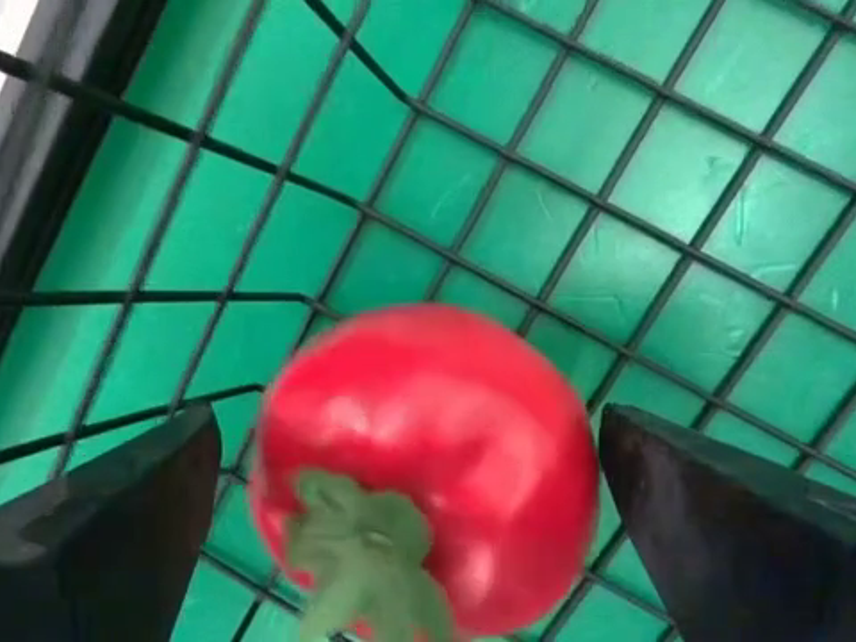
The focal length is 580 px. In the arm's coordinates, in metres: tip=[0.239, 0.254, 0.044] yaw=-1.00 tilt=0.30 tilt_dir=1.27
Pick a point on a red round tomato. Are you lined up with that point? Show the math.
Red round tomato: pixel (421, 466)
Going straight down, the gripper lands at: (415, 427)
Gap right in the picture ≈ 0.004 m
Gap up in the picture ≈ 0.002 m
Picture right, in the arm's axes = (cos(yaw), sin(yaw)) = (cos(-1.00), sin(-1.00)) = (0.540, -0.841)
Picture up, in the arm's axes = (-sin(yaw), cos(yaw)) = (0.841, 0.540)
Move = gap right · picture right + gap up · picture up = 0.004 · (0.540, -0.841) + 0.002 · (0.841, 0.540) = (0.004, -0.002) m
Target = tip + move = (0.239, 0.254) + (0.004, -0.002) = (0.243, 0.252) m
Length of the move = √(0.004² + (-0.002)²) = 0.004 m
Lined up (within 0.02 m)? 0.004 < 0.02, so yes
